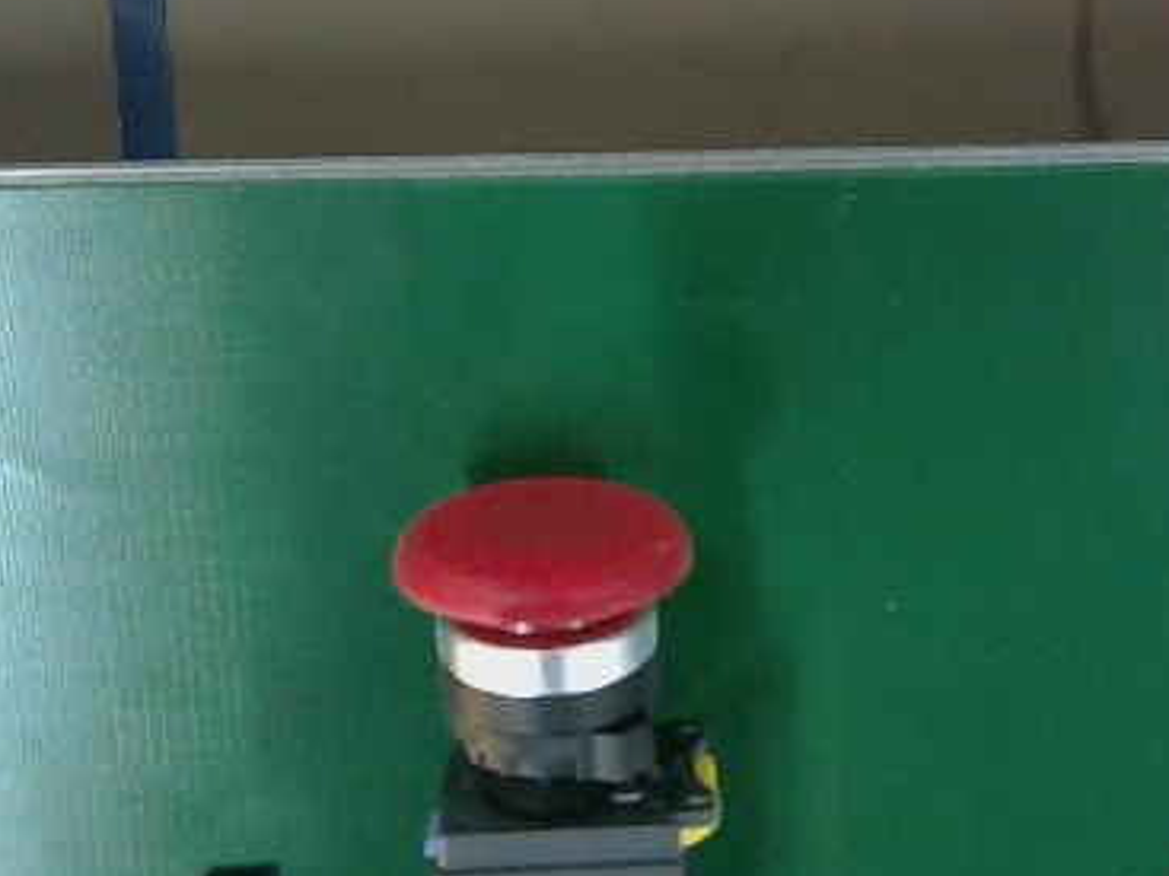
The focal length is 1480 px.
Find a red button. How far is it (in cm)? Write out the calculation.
Position in the image: (527, 562)
Edge pixels: (393, 562), (689, 562)
Size in the image = 689 − 393 = 296 px
True size ≈ 3.8 cm
Distance = focal length × true size / size in the image = 1480 × 3.8 / 296 = 19.0 cm
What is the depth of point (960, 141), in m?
0.267
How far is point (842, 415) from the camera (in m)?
0.207
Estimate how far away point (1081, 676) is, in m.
0.215
